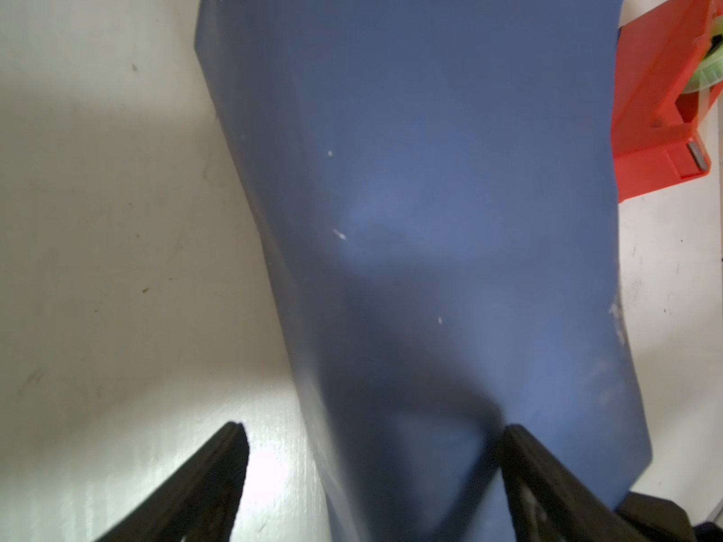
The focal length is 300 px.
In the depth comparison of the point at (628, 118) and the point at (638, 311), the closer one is the point at (628, 118).
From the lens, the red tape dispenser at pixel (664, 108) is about 212 mm away.
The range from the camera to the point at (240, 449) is 93 mm.
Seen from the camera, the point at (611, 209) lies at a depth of 116 mm.
